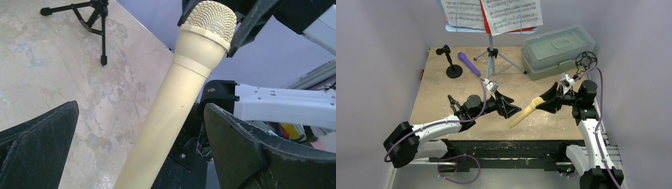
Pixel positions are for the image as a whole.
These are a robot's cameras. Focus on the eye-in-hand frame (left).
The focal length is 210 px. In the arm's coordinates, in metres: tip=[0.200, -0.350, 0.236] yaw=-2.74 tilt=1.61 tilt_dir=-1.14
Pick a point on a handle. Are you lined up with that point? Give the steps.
Handle: at (176, 105)
Where the gripper would land, going straight down: (48, 187)
Gap right in the image ≈ 0.039 m
Gap up in the image ≈ 0.020 m
Image right, in the arm's axes = (cos(yaw), sin(yaw)) = (cos(-2.74), sin(-2.74)) = (-0.920, -0.391)
Image up, in the arm's axes = (-sin(yaw), cos(yaw)) = (0.391, -0.920)
Move = gap right × image right + gap up × image up = 0.039 × (-0.920, -0.391) + 0.020 × (0.391, -0.920) = (-0.028, -0.034) m
Goal = tip + move = (0.200, -0.350) + (-0.028, -0.034) = (0.172, -0.384) m
Distance to move = √((-0.028)² + (-0.034)²) = 0.044 m
Lined up (within 0.02 m)? 0.044 ≥ 0.02, so no
